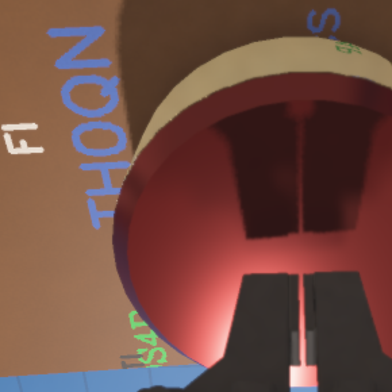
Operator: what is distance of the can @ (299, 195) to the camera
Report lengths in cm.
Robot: 11.9 centimetres
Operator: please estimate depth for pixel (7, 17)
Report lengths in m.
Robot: 0.142 metres
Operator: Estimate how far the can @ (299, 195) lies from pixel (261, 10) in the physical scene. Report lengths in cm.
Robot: 4.7 centimetres
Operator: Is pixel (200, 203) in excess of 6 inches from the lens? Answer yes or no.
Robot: no
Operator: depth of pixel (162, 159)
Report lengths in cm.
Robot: 11.8 centimetres
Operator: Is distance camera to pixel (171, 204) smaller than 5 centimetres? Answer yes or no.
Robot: no
